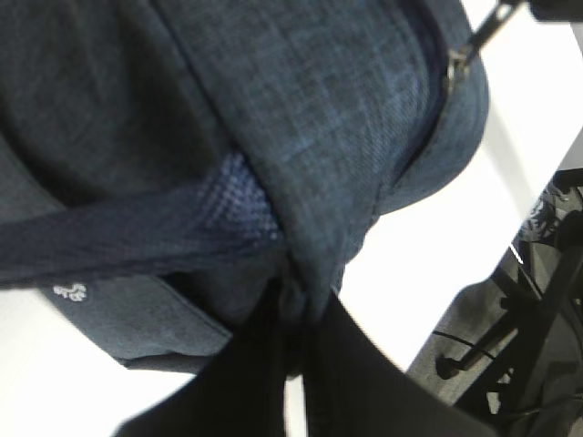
Relative to the camera, the fabric at (301,301) sits at a depth of 3.9 in.
From the viewpoint of this photo, point (502,38) is 19.6 in away.
Point (577,338) sits 20.3 in from the camera.
The picture puts point (84,347) at a depth of 10.5 in.
When point (557,273) and point (320,418) are compared by camera distance, the farther is point (557,273).
The estimated depth of point (539,65) from the camera is 20.9 in.
Point (510,413) sits 19.6 in from the camera.
